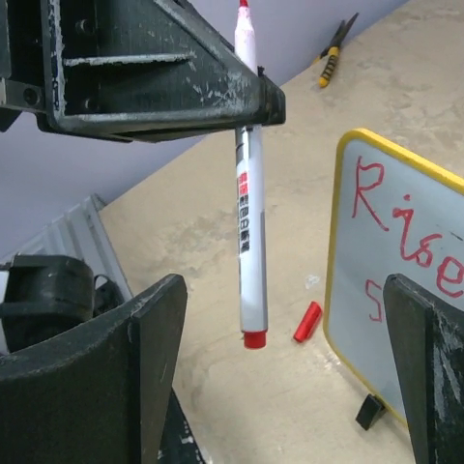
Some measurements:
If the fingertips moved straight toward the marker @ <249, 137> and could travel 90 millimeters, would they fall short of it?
no
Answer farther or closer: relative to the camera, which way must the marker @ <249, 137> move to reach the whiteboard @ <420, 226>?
farther
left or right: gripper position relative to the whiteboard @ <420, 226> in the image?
left
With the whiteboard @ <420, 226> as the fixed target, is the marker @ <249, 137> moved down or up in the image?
down
